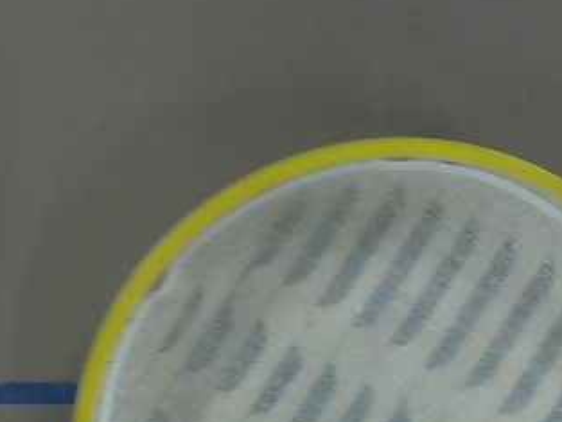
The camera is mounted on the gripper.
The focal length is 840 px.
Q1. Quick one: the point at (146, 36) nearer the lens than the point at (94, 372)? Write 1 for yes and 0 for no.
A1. 0

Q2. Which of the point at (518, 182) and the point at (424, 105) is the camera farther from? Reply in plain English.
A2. In terms of distance to the camera, between the point at (518, 182) and the point at (424, 105) the larger belongs to the point at (424, 105).

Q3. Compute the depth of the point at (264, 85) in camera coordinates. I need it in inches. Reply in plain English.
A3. Relative to the camera, the point at (264, 85) sits at a depth of 14.1 in.

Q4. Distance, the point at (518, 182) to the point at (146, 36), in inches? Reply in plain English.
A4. From the point at (518, 182) to the point at (146, 36) it is 6.5 in.

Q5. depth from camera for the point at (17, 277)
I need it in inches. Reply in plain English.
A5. The point at (17, 277) sits 13.8 in from the camera.

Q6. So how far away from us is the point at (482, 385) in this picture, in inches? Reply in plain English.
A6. The z-distance from the camera to the point at (482, 385) is 12.7 in.

